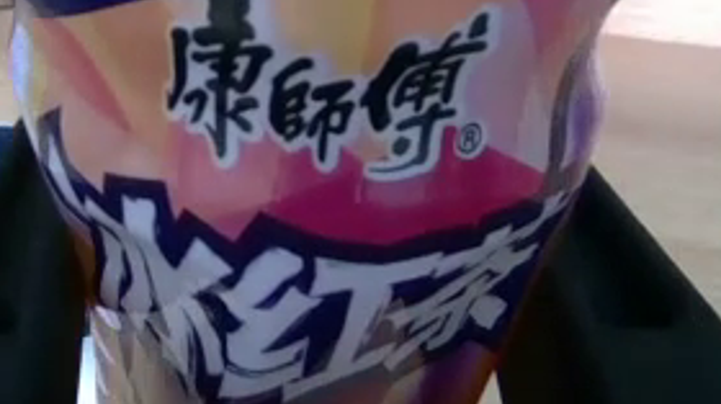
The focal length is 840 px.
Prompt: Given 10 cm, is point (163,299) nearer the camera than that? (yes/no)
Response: Yes

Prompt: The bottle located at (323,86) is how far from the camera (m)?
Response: The camera is separated from the bottle located at (323,86) by 0.065 m.

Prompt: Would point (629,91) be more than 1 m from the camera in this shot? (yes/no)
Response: No

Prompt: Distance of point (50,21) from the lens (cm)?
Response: Point (50,21) appears at a camera distance of 6.6 cm.

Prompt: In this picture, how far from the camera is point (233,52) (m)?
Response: The camera is separated from point (233,52) by 0.063 m.

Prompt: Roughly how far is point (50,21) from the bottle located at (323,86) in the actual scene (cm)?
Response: Between point (50,21) and the bottle located at (323,86), the distance is 2.3 cm.

